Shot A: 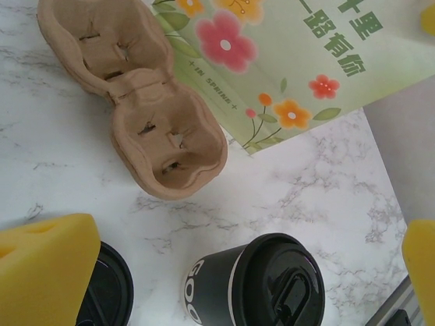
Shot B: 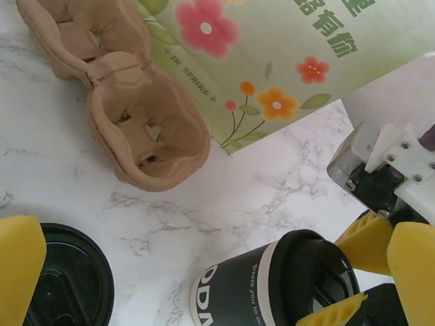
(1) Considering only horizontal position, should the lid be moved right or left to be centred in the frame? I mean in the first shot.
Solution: left
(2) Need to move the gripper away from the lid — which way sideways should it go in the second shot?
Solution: right
